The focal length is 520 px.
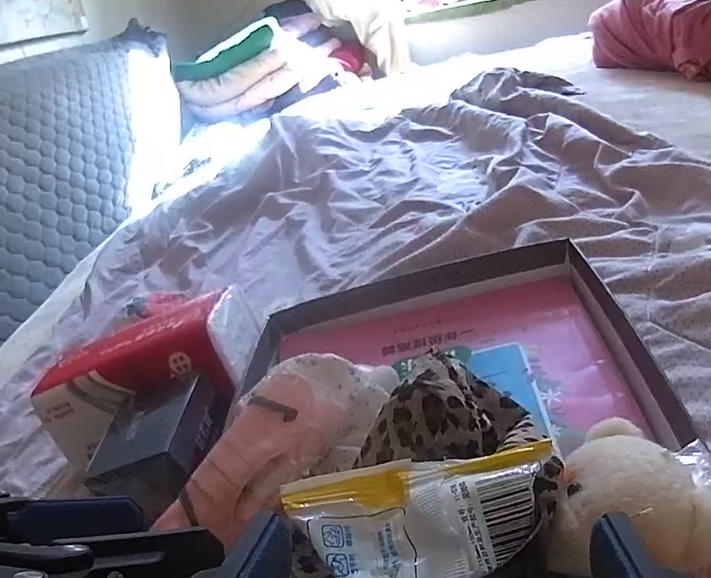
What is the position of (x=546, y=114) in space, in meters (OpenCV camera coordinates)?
(0.249, -0.248, 0.660)

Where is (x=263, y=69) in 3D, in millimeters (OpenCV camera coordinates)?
(-369, -839, 1862)

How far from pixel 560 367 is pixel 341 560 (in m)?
0.196

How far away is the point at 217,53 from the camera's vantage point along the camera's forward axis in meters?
1.846

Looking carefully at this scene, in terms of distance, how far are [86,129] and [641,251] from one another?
139.6 centimetres

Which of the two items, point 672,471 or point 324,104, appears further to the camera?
point 324,104

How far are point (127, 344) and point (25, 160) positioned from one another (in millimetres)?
984

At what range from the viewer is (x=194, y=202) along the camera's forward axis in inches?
32.03

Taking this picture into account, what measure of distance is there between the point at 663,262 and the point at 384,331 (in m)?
0.200

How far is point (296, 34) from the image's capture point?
223.8 centimetres

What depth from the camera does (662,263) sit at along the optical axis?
1.039 feet

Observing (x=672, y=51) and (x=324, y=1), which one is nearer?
(x=672, y=51)

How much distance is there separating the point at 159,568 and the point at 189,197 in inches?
30.87

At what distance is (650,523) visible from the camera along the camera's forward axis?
0.364ft

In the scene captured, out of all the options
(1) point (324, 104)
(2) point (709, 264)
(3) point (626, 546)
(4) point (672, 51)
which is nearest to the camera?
(3) point (626, 546)

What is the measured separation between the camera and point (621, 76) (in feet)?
3.104

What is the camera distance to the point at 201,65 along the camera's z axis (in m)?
1.858

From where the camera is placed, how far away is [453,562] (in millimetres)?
112

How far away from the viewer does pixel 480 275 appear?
36.0 centimetres

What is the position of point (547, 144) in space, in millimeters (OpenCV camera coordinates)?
(224, -182, 594)

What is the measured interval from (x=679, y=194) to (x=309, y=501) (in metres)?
0.430

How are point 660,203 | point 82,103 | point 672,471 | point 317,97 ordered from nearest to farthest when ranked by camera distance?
point 672,471
point 660,203
point 82,103
point 317,97

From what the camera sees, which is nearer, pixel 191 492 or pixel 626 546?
pixel 626 546
